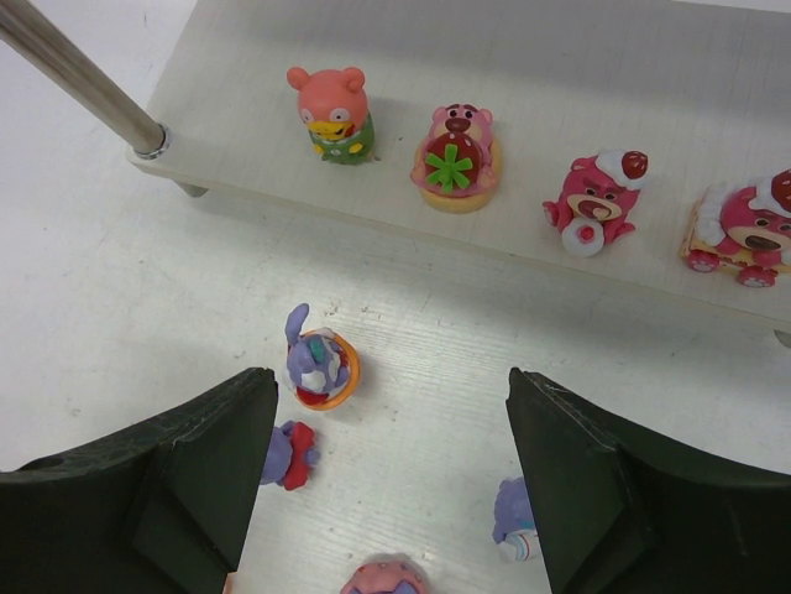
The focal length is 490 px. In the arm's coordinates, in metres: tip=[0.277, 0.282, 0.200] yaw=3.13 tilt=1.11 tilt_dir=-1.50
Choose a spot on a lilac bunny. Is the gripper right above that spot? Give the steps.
Lilac bunny: pixel (314, 368)
Spot straight below the gripper: (437, 387)
Offset right in the picture: about -0.065 m
Offset up in the picture: about 0.007 m
Picture right, in the arm's axes = (cos(yaw), sin(yaw)) = (cos(3.13), sin(3.13)) = (-1.000, 0.012)
Picture up, in the arm's axes = (-sin(yaw), cos(yaw)) = (-0.012, -1.000)
Move = offset right * picture right + offset up * picture up = -0.065 * (-1.000, 0.012) + 0.007 * (-0.012, -1.000) = (0.065, -0.008) m
New position = tip + move = (0.277, 0.282) + (0.065, -0.008) = (0.342, 0.274) m
Length of the move = sqrt(0.065^2 + (-0.008)^2) = 0.065 m
Lined up (within 0.02 m)? 0.065 >= 0.02, so no
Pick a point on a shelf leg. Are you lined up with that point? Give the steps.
Shelf leg: pixel (26, 30)
Spot straight below the gripper: (437, 387)
Offset right in the picture: about -0.202 m
Offset up in the picture: about 0.181 m
Picture right, in the arm's axes = (cos(yaw), sin(yaw)) = (cos(3.13), sin(3.13)) = (-1.000, 0.012)
Picture up, in the arm's axes = (-sin(yaw), cos(yaw)) = (-0.012, -1.000)
Move = offset right * picture right + offset up * picture up = -0.202 * (-1.000, 0.012) + 0.181 * (-0.012, -1.000) = (0.200, -0.183) m
New position = tip + move = (0.277, 0.282) + (0.200, -0.183) = (0.477, 0.099) m
Length of the move = sqrt(0.200^2 + (-0.183)^2) = 0.271 m
Lined up (within 0.02 m)? 0.271 >= 0.02, so no
